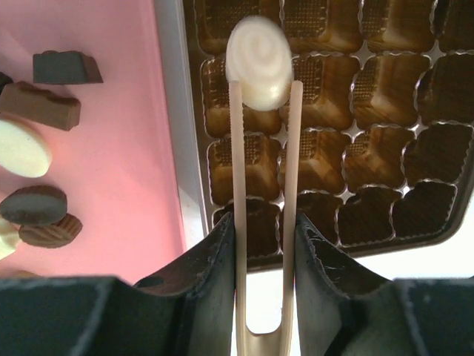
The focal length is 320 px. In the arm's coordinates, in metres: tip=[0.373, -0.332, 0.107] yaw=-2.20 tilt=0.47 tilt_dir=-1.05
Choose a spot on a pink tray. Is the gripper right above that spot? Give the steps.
Pink tray: pixel (111, 170)
Where the gripper would land: (240, 150)
Offset right in the picture ≈ -0.089 m
Offset up in the picture ≈ -0.008 m
Picture right, in the arm's axes = (cos(yaw), sin(yaw)) = (cos(-2.20), sin(-2.20)) = (-0.589, -0.808)
Picture up, in the arm's axes = (-sin(yaw), cos(yaw)) = (0.808, -0.589)
Move = offset right × picture right + offset up × picture up = -0.089 × (-0.589, -0.808) + (-0.008) × (0.808, -0.589) = (0.046, 0.077) m
Goal = tip + move = (0.373, -0.332) + (0.046, 0.077) = (0.419, -0.255) m
Distance to move = √(0.046² + 0.077²) = 0.090 m
Lined up (within 0.02 m)? 0.090 ≥ 0.02, so no
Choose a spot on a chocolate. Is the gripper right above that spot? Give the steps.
Chocolate: pixel (32, 207)
Where the gripper would land: (240, 150)
Offset right in the picture ≈ -0.135 m
Offset up in the picture ≈ -0.022 m
Picture right, in the arm's axes = (cos(yaw), sin(yaw)) = (cos(-2.20), sin(-2.20)) = (-0.589, -0.808)
Picture up, in the arm's axes = (-sin(yaw), cos(yaw)) = (0.808, -0.589)
Move = offset right × picture right + offset up × picture up = -0.135 × (-0.589, -0.808) + (-0.022) × (0.808, -0.589) = (0.062, 0.122) m
Goal = tip + move = (0.373, -0.332) + (0.062, 0.122) = (0.435, -0.210) m
Distance to move = √(0.062² + 0.122²) = 0.137 m
Lined up (within 0.02 m)? 0.137 ≥ 0.02, so no
